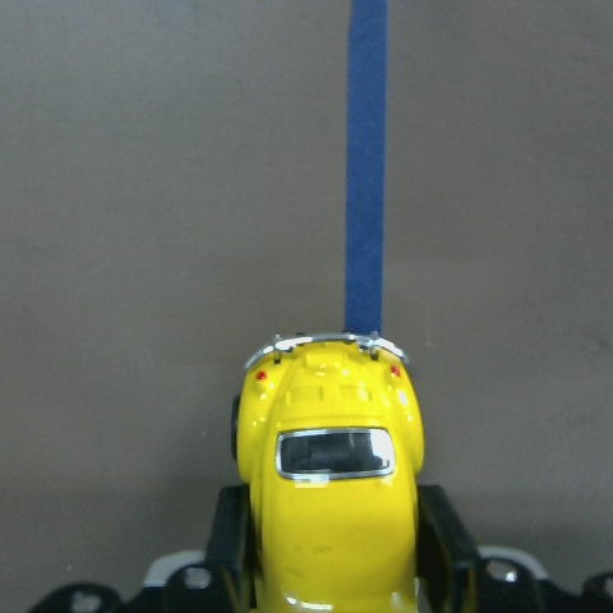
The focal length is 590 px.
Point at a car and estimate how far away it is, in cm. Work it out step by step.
Position in the image: (328, 428)
Opposite edges: (239, 473), (416, 473)
Size in the image = 416 - 239 = 177 px
Actual size ~ 4.3 cm
Depth = focal length * actual size / size in the image = 590 * 4.3 / 177 = 14.3 cm
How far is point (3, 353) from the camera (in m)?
0.162
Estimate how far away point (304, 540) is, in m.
0.128
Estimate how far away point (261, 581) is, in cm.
13.5
